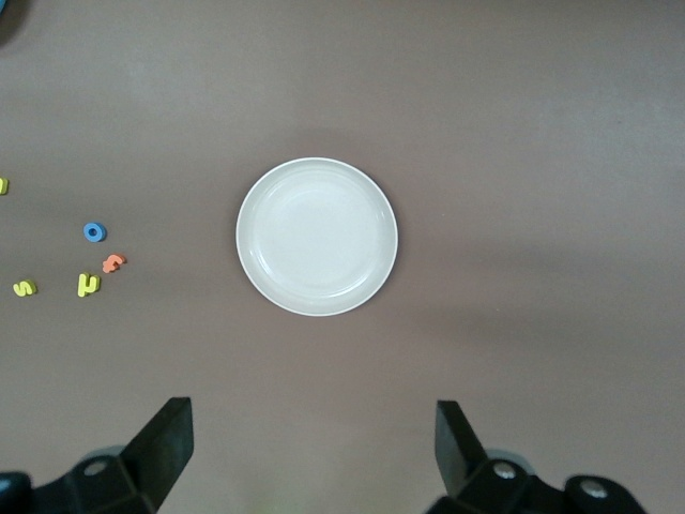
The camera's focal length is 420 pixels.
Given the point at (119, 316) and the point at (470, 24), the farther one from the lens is the point at (119, 316).
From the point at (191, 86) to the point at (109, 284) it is 286 mm.
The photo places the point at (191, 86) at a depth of 493 mm.
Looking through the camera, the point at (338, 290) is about 541 mm away.
